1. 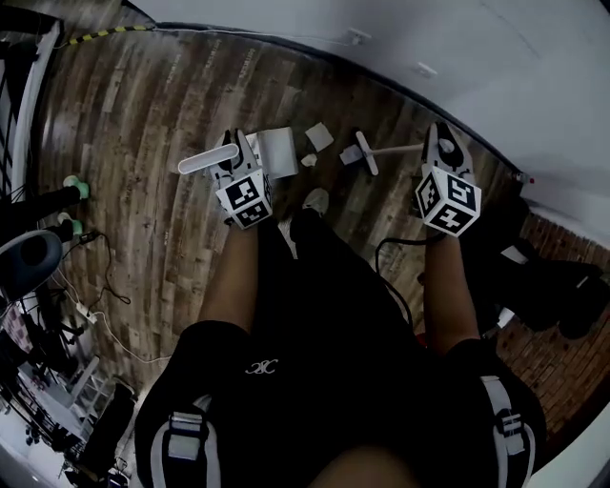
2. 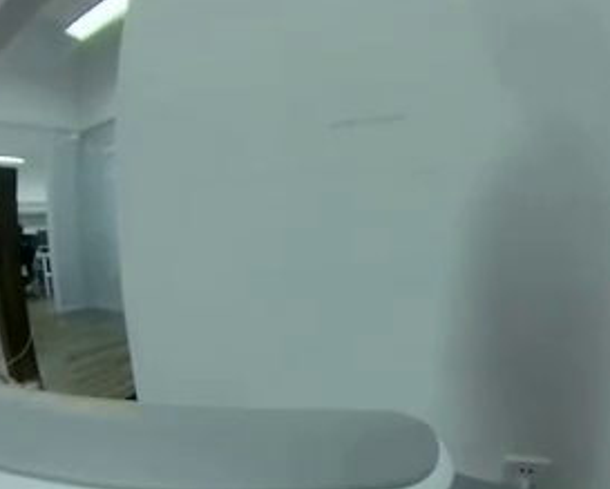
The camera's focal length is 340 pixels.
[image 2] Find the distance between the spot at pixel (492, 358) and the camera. 19.8 in
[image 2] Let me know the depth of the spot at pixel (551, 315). 18.3 in
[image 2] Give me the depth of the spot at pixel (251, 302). 27.5 in
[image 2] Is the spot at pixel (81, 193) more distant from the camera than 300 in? no
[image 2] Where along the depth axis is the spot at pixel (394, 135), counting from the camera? 22.4 in
